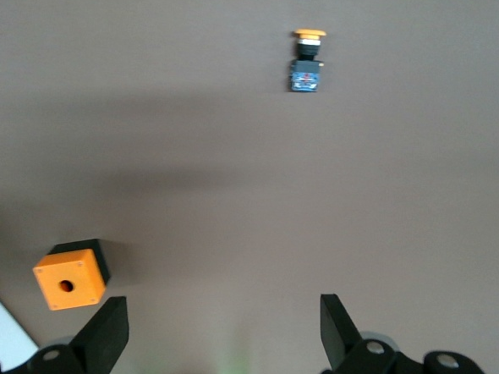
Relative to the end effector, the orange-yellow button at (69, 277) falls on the left.
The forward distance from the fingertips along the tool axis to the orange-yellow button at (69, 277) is 300 millimetres.
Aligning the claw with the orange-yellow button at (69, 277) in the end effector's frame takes 242 millimetres left and 116 millimetres down.
